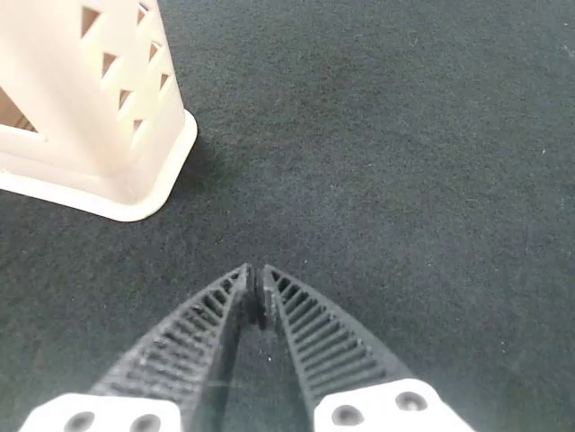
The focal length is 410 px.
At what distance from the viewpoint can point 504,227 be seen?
21.6cm

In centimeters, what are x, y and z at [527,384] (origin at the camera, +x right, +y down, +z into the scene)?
(11.0, 7.8, 18.3)

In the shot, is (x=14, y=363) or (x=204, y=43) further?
(x=204, y=43)

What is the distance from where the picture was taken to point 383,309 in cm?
19.8

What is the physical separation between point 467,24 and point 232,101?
17.1 centimetres

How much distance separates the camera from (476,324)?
0.19 metres

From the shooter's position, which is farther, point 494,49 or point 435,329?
point 494,49

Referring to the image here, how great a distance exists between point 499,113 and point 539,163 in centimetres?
3.8

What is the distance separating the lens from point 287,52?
270 millimetres

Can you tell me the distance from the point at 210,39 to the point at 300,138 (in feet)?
0.33

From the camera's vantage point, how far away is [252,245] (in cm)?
21.2

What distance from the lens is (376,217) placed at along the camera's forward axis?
21.9 cm

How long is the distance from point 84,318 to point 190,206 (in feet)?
0.24

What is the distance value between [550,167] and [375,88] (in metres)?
0.11

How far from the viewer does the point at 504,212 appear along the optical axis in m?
0.22

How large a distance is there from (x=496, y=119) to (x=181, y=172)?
18.9 centimetres

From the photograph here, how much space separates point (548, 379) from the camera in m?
0.18

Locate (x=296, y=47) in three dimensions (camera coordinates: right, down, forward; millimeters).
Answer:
(10, -108, 272)

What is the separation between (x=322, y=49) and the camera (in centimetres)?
27.2

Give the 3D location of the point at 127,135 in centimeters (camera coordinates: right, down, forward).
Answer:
(-7.2, -3.5, 19.1)
